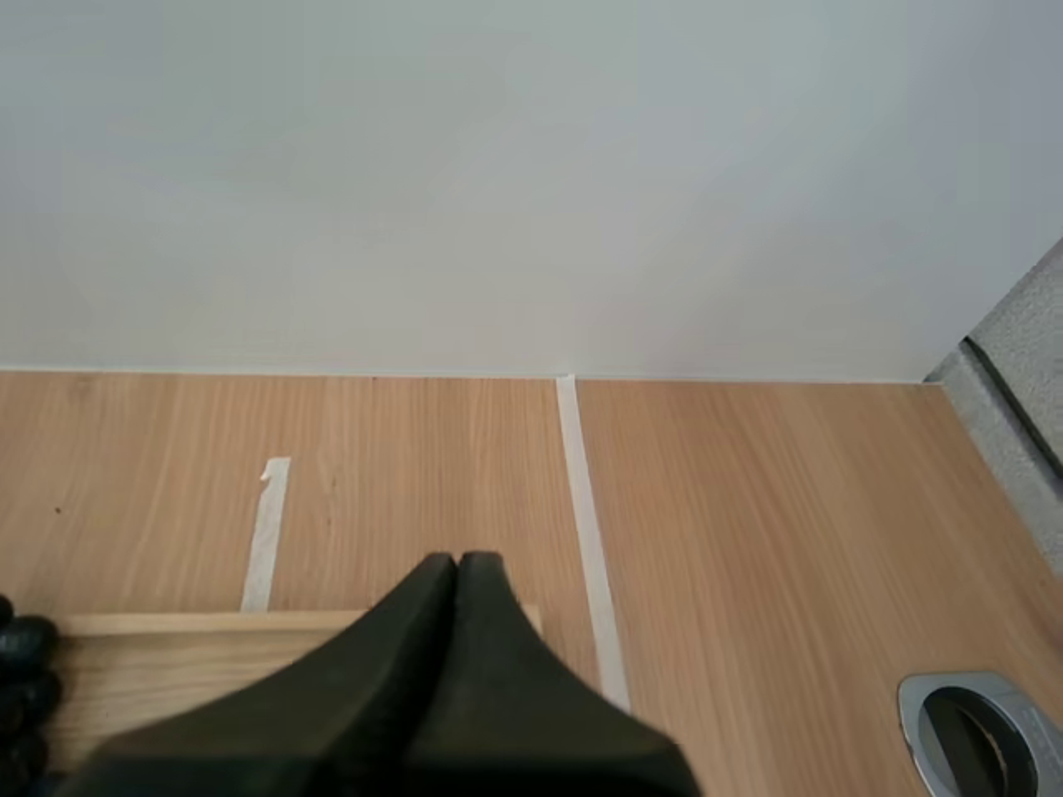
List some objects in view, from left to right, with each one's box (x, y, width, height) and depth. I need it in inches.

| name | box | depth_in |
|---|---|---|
| black round object | [7, 732, 41, 45] | 9.1 |
| black round object | [13, 671, 50, 55] | 9.5 |
| wooden tray | [47, 611, 315, 159] | 10.5 |
| white tape strip | [241, 457, 50, 156] | 11.9 |
| white tape strip | [556, 375, 73, 336] | 11.8 |

